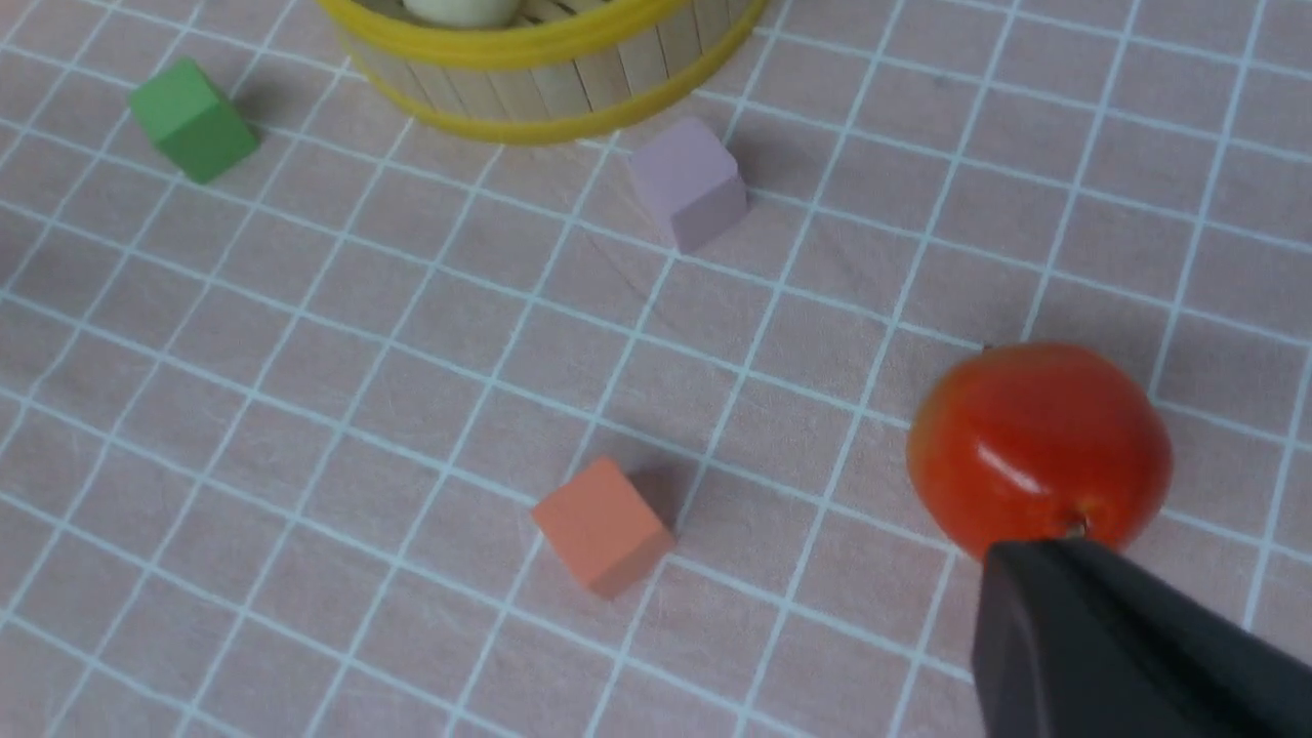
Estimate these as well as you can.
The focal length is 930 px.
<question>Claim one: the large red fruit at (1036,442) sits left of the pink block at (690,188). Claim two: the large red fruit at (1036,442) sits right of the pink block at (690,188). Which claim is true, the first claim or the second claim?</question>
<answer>The second claim.</answer>
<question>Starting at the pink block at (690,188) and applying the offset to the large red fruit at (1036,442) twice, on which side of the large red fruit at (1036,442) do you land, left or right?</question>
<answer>Right.</answer>
